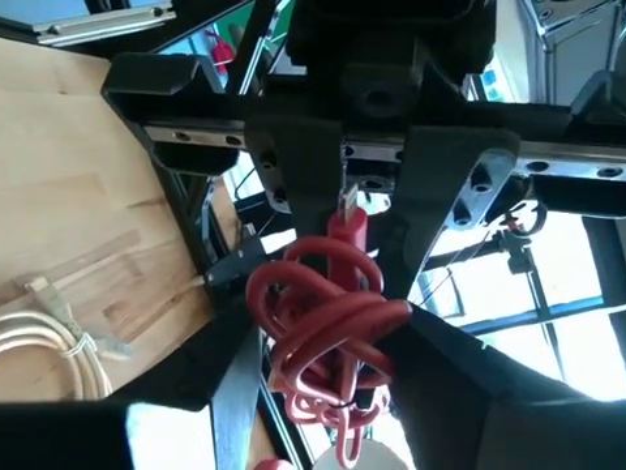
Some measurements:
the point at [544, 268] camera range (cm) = 336.4
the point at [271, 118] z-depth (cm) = 12.7
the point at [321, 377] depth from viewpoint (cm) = 9.9
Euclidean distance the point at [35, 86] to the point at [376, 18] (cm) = 41.7
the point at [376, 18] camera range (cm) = 13.0
